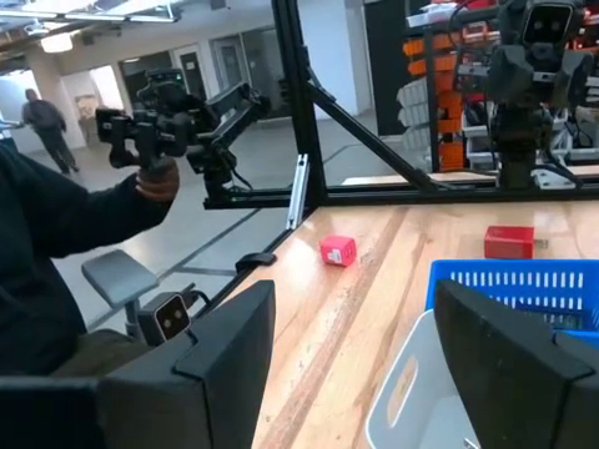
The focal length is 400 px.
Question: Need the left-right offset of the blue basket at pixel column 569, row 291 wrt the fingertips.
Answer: That's 22.1 cm to the right.

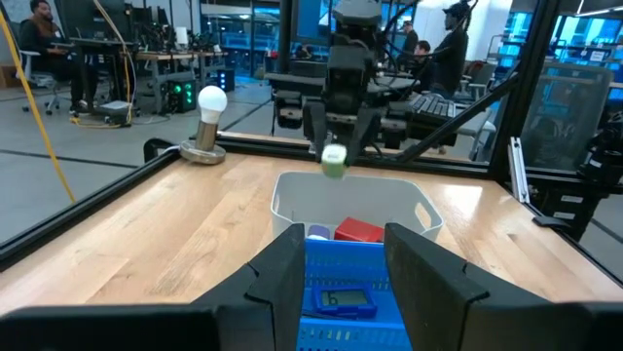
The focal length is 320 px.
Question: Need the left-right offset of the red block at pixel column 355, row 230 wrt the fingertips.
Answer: That's 4.4 cm to the right.

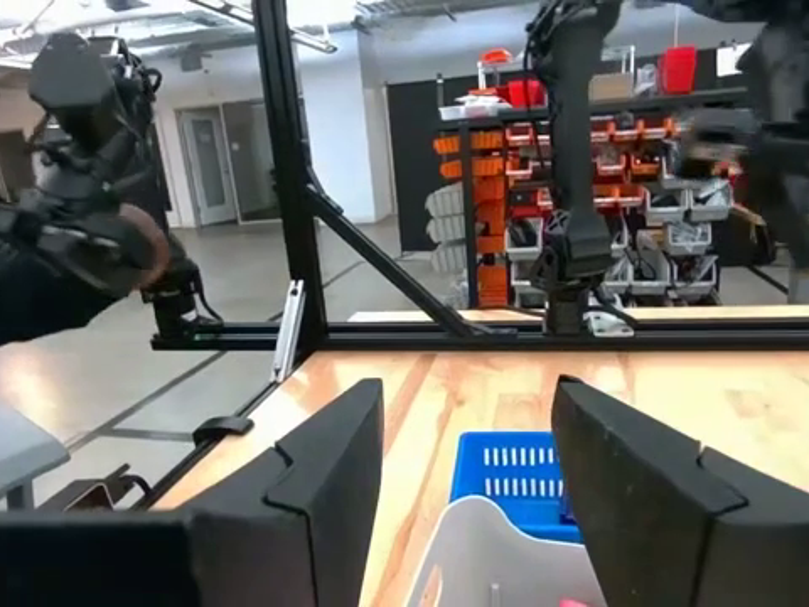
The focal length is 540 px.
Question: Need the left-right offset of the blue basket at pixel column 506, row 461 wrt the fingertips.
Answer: That's 6.0 cm to the right.

